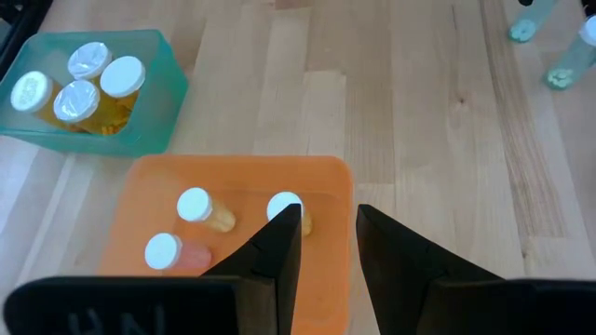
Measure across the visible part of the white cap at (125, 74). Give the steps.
Actual span: about 4.7 cm
Opposite edges: (103, 88), (143, 64)
Span in pixels = sqrt((143 - 103)^2 + (88 - 64)^2) = 47 px
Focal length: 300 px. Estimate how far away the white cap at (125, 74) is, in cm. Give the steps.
Distance from the camera = focal length * actual span / span in pixels = 300 * 4.7 / 47 = 30.0 cm
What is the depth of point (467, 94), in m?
0.297
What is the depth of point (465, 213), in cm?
25.6
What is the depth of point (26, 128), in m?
0.324
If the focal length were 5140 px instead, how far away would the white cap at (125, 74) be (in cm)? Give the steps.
Distance from the camera = focal length * actual span / span in pixels = 5140 * 4.7 / 47 = 514.0 cm
